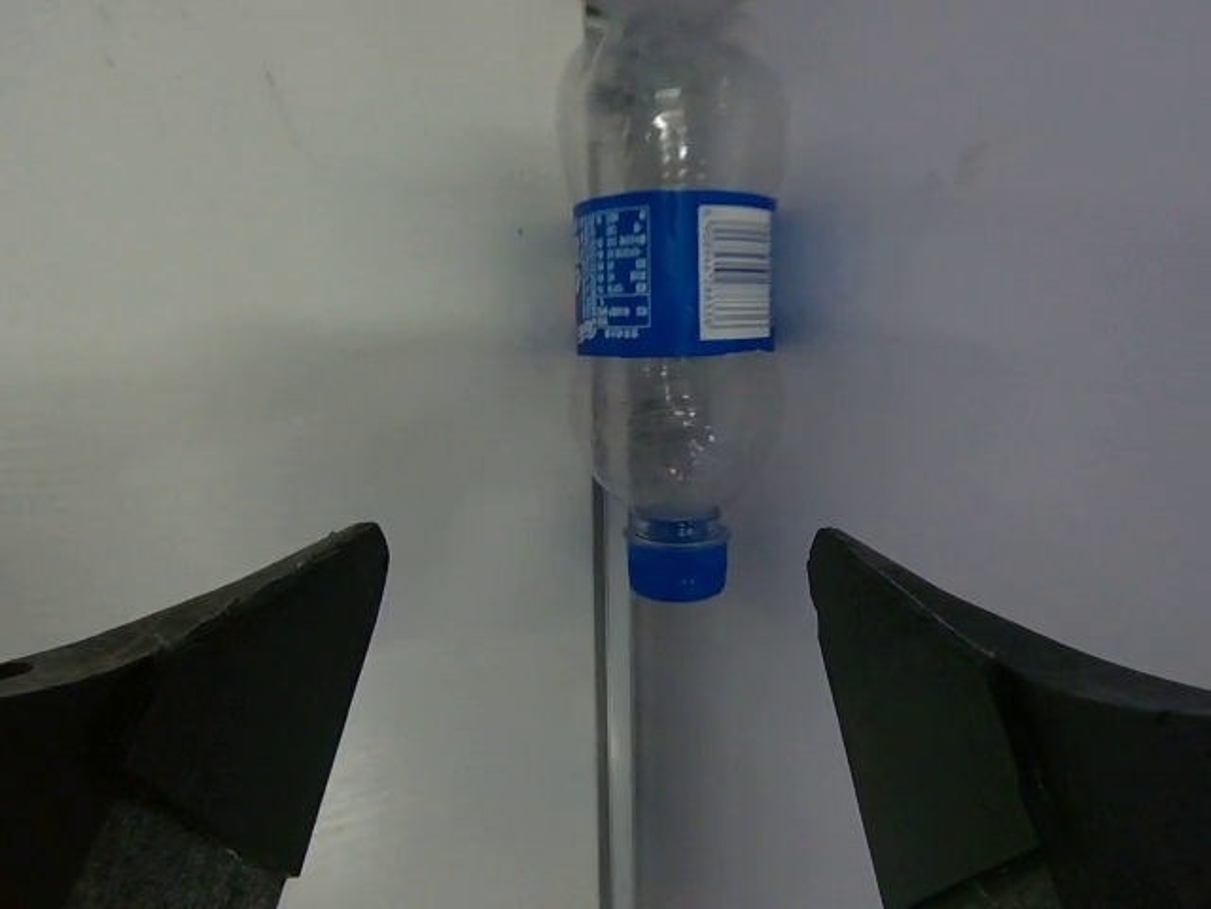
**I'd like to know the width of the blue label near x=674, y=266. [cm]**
It measures about 5.1 cm.

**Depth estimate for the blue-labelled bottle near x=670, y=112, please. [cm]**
It's 18.3 cm away.

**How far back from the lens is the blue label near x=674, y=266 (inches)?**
Estimated at 7.2 in.

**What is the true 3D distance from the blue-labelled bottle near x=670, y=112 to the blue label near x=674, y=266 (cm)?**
Around 3.8 cm, point to point.

